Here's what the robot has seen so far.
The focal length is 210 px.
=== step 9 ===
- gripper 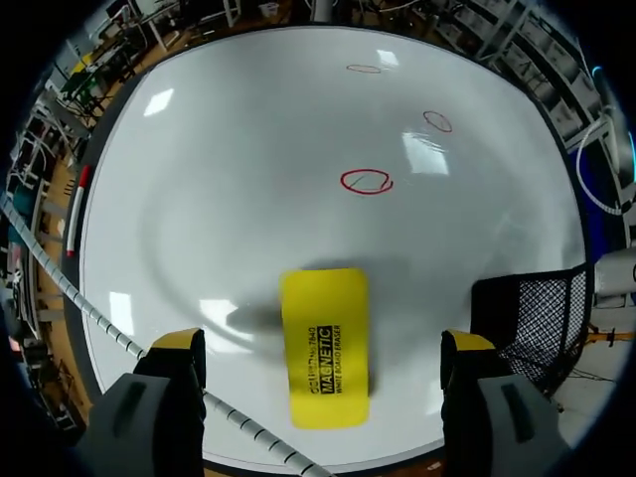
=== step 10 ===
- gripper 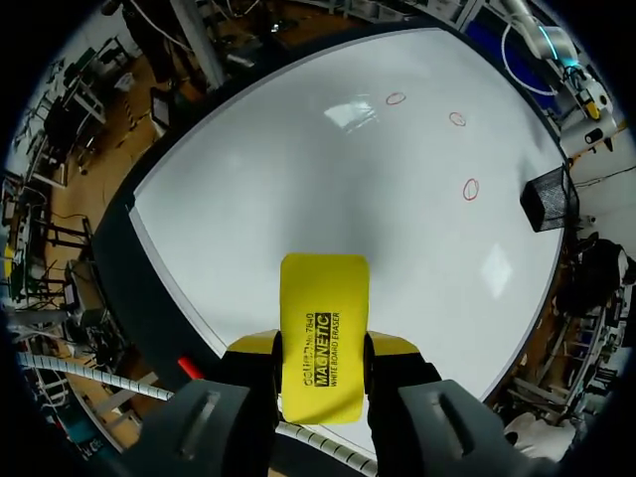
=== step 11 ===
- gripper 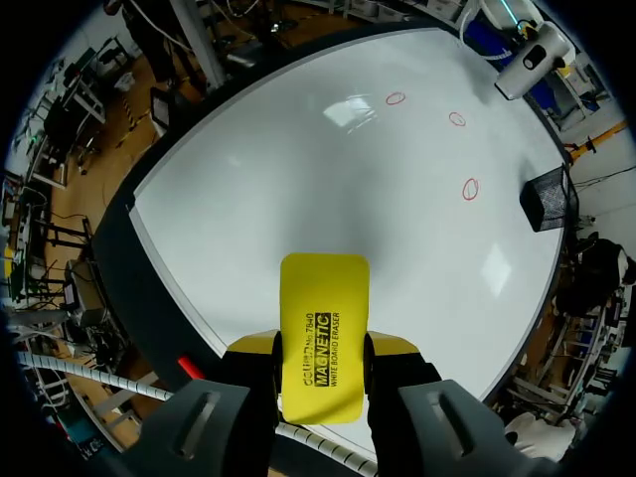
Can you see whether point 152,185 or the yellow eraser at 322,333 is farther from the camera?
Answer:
point 152,185
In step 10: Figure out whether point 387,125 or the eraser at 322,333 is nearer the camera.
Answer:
eraser at 322,333
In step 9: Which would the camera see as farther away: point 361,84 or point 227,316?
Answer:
point 361,84
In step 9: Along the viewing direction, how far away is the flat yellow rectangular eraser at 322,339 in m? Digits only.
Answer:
0.108
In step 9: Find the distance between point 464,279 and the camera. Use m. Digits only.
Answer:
0.145
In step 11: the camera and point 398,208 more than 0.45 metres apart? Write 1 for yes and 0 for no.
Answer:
0
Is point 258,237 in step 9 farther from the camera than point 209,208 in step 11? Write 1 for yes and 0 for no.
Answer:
0
